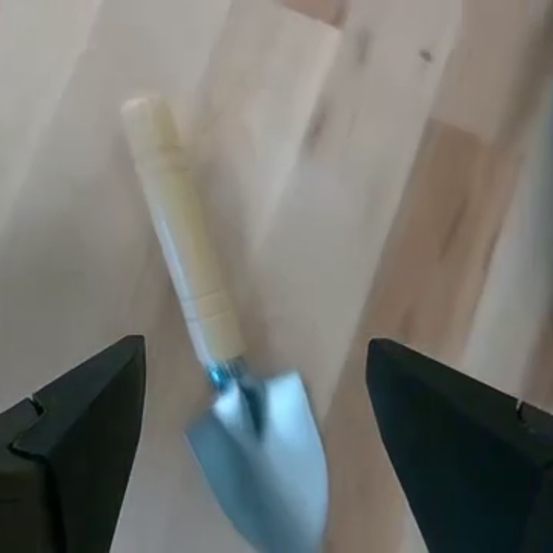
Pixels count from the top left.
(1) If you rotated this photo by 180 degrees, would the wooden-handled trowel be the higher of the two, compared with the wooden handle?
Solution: yes
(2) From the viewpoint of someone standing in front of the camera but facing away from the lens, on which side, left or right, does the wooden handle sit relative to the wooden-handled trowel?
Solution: left
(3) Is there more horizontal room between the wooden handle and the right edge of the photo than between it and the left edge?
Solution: yes
